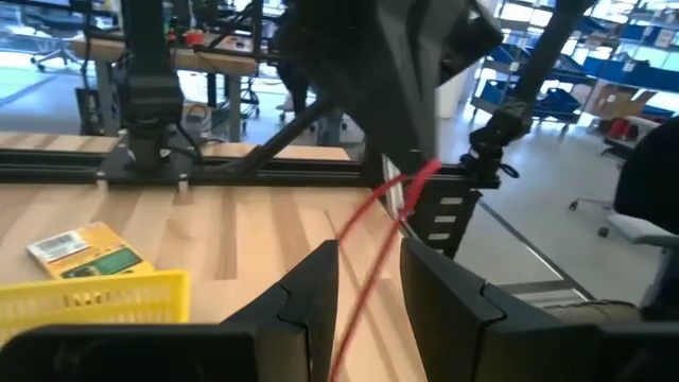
- planar TCP move to the yellow basket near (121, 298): 192 mm left, then 121 mm down
- fingertip plane to the yellow basket: 136 mm
